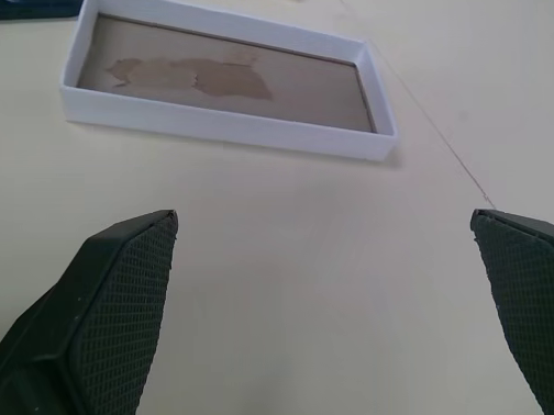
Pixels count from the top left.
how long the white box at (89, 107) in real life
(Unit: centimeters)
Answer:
About 17.5 cm
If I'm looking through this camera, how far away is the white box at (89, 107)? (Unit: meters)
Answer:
About 0.198 m
